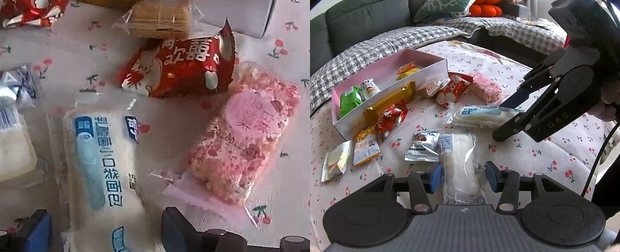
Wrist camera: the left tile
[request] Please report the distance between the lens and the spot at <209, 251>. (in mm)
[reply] 99 mm
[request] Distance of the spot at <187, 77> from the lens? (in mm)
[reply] 191 mm
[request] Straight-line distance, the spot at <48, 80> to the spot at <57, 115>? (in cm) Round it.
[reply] 3 cm
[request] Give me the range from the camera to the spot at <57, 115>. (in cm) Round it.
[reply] 20 cm
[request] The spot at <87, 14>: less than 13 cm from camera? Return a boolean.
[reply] False
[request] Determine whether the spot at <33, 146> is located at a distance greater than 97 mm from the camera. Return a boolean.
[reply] True
